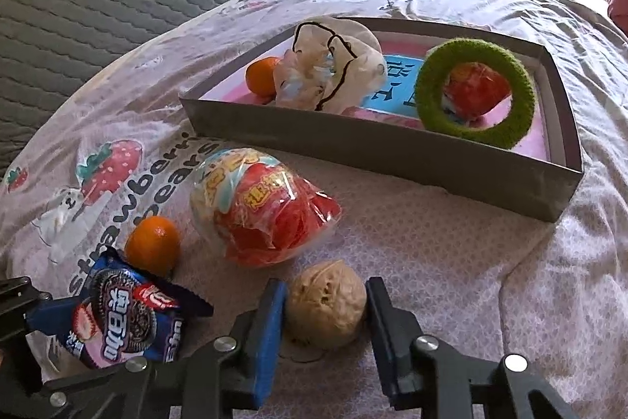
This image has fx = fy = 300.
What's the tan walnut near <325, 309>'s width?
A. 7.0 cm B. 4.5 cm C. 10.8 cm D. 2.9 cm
D
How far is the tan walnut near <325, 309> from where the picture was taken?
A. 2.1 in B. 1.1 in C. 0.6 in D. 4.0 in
D
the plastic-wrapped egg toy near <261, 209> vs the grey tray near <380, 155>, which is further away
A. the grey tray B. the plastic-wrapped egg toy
A
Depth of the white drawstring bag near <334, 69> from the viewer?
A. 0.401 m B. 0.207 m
B
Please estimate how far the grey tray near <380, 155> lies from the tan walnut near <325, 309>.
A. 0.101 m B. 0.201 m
A
